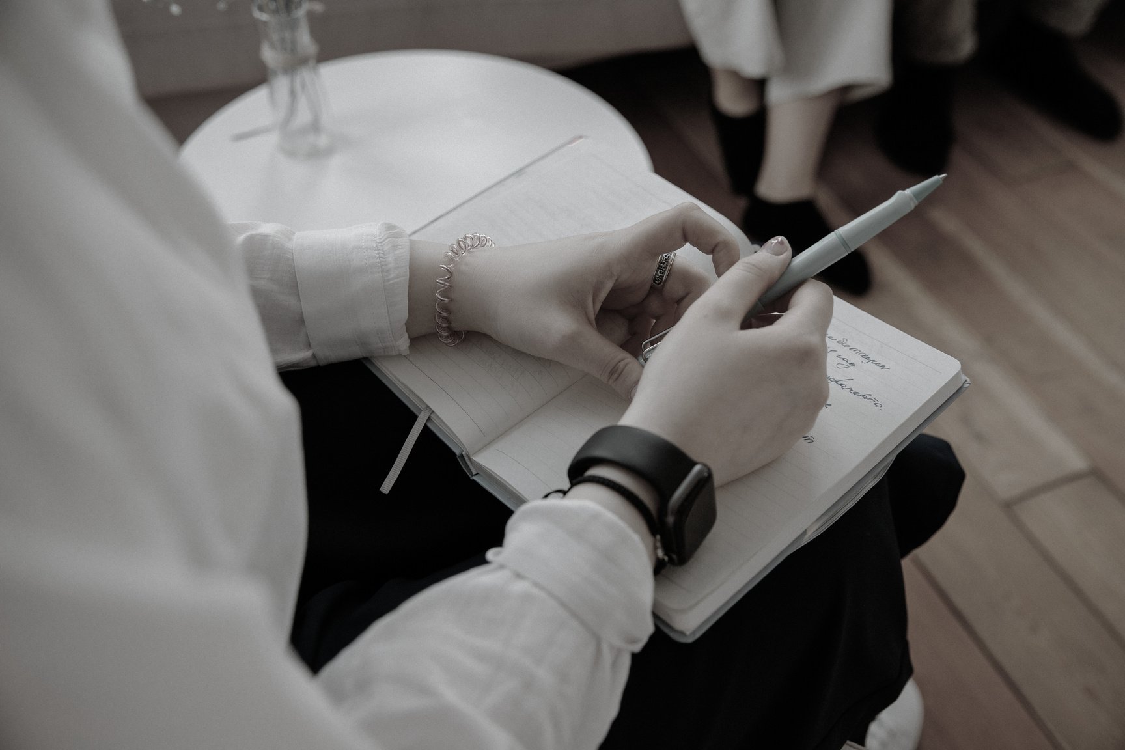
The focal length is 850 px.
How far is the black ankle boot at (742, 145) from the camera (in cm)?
150.5
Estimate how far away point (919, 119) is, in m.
1.597
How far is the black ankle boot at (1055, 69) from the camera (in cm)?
167.4
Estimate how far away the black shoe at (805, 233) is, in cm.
138.3
